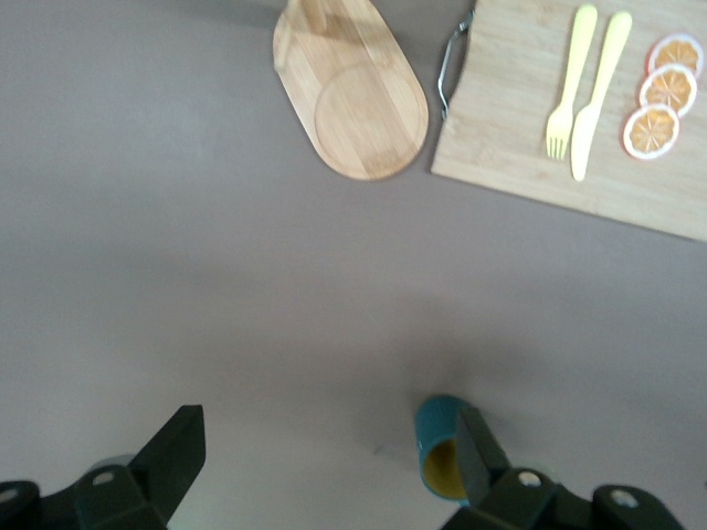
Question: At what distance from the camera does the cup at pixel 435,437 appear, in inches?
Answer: It's about 18.3 in away.

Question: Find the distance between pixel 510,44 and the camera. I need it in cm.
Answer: 46.0 cm from the camera.

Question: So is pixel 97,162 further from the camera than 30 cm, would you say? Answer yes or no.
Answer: yes

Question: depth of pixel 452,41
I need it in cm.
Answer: 47.3 cm, roughly.

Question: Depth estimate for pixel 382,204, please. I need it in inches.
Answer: That's 20.1 in.

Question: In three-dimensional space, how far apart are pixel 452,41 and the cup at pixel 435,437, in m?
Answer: Looks like 0.437 m.

